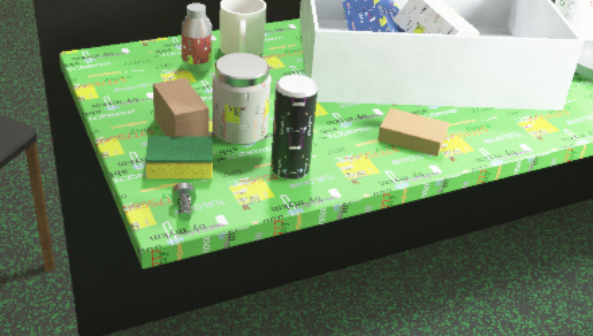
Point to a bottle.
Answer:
[196, 39]

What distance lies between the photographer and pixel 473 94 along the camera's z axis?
3.807 ft

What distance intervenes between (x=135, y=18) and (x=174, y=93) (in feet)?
1.57

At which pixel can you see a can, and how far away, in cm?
[293, 127], 93.4 cm

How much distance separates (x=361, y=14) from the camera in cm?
124.8

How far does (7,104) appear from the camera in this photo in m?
2.74

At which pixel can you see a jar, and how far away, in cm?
(582, 0), 130.1 cm

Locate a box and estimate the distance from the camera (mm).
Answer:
[180,109], 998 mm

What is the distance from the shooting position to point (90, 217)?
5.499ft

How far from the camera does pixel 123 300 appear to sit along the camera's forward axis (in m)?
1.87

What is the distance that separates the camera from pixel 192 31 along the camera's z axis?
1.16 metres

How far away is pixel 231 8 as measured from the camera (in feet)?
4.17

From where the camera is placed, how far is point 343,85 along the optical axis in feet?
3.74

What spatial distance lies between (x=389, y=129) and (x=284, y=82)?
0.672 ft

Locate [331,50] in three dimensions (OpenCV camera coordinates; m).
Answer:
(0.051, -0.175, 1.103)

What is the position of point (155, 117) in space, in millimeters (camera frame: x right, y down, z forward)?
(-205, -74, 1077)
